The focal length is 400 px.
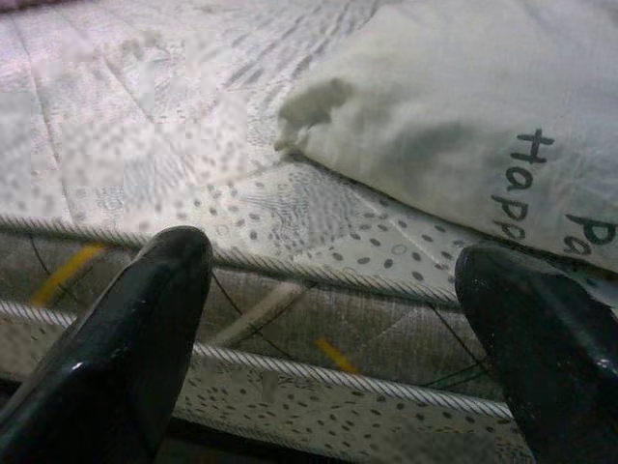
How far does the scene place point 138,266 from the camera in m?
0.076

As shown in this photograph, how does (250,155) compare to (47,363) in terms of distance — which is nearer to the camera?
(47,363)

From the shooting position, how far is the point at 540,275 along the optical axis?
0.074m

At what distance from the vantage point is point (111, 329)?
0.060m

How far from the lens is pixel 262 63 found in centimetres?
60.5

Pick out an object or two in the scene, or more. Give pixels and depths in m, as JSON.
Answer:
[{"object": "pillow", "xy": [463, 127], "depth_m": 0.240}]

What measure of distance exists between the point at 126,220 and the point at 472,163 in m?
0.249

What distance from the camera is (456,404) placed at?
255 millimetres

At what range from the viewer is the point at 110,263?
27.7 centimetres

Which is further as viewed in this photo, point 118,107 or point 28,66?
point 28,66

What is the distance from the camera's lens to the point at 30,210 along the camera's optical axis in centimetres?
30.4

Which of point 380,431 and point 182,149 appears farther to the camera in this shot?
point 182,149

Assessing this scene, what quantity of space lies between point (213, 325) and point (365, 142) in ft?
0.569

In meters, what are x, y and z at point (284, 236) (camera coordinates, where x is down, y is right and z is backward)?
(0.003, -0.019, -0.284)

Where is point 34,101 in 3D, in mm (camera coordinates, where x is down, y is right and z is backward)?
(-161, -342, -481)

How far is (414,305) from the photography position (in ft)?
0.801

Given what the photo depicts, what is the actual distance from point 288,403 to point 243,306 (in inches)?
4.07

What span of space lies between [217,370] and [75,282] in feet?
0.406
